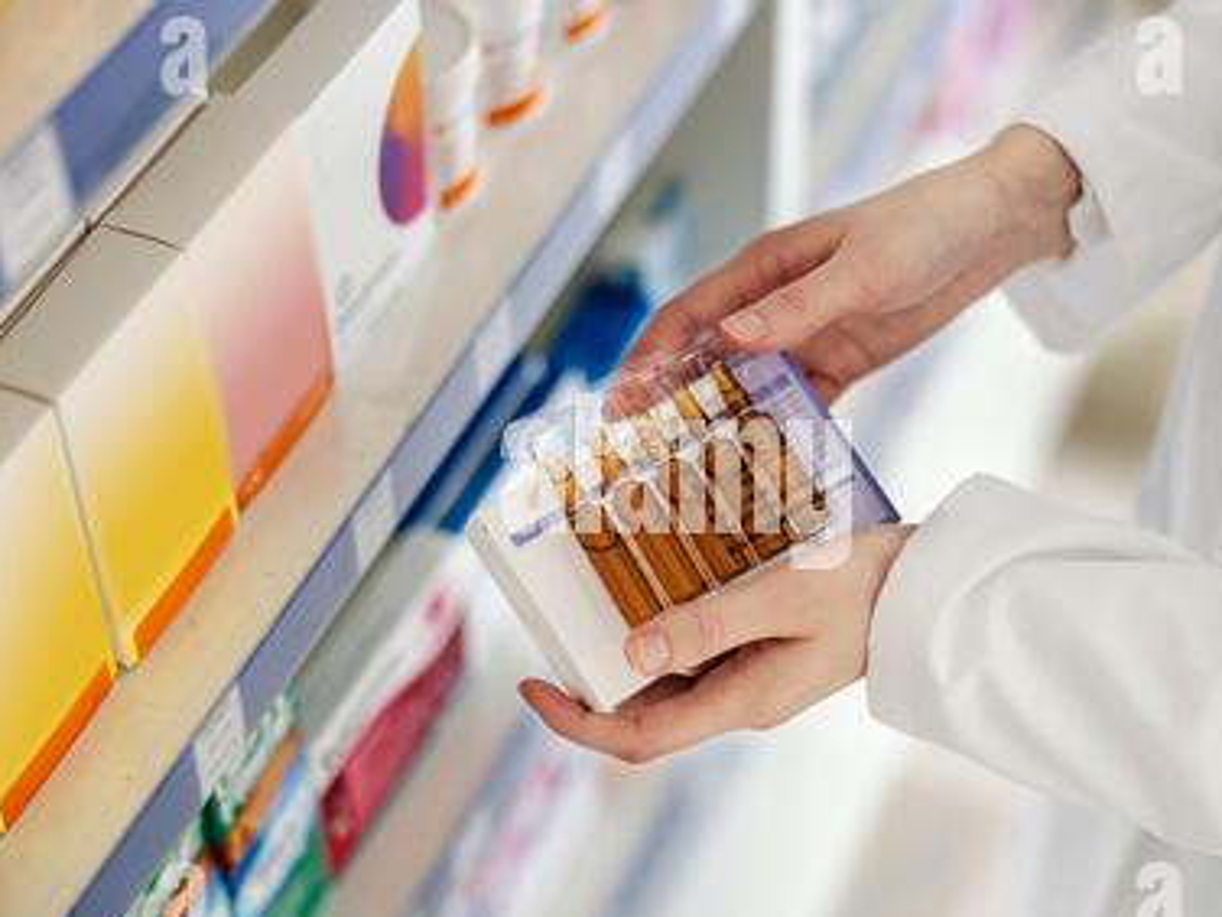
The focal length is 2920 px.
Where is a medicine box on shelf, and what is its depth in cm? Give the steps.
Pixel: (131, 424)
Edge pixels: (92, 235), (170, 622)
Apparent span = sqrt((170 - 92)**2 + (622 - 235)**2) = 395 px
Physical span ~ 12.3 cm
Distance from the camera = focal length * physical span / apparent span = 2920 * 12.3 / 395 = 90.9 cm
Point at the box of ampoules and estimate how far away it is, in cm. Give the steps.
Pixel: (667, 505)
Edge pixels: (502, 586), (836, 421)
Apparent span = sqrt((836 - 502)**2 + (586 - 421)**2) = 373 px
Physical span ~ 12.7 cm
Distance from the camera = focal length * physical span / apparent span = 2920 * 12.7 / 373 = 99.4 cm
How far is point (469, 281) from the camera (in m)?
1.08
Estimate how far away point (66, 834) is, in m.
0.92
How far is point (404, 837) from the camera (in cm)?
125.3
